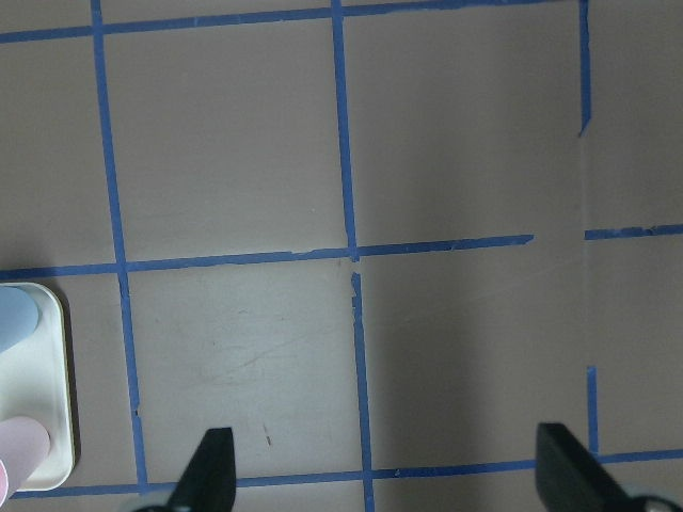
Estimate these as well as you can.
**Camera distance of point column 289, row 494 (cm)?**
Approx. 53.4 cm.

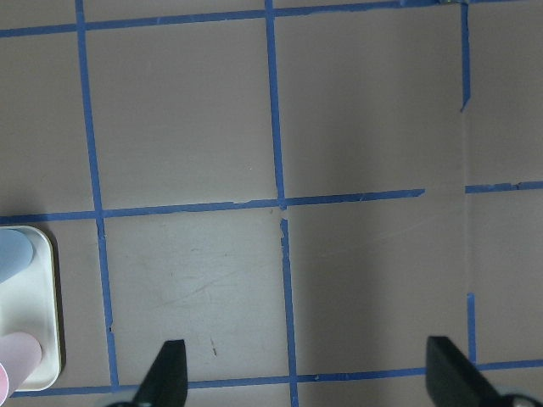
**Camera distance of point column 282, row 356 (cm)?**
Approx. 53.2 cm.

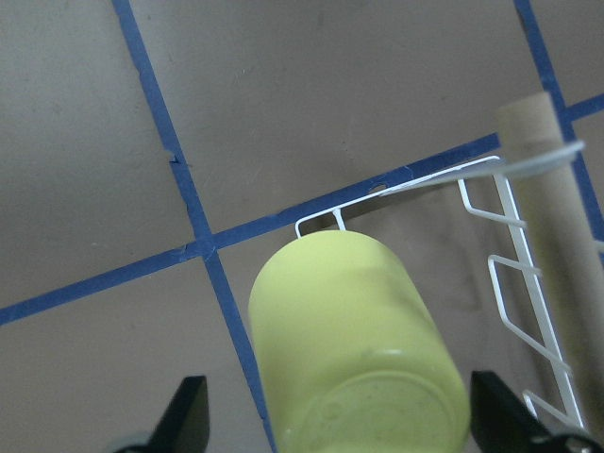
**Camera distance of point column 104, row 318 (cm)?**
Approx. 27.8 cm.

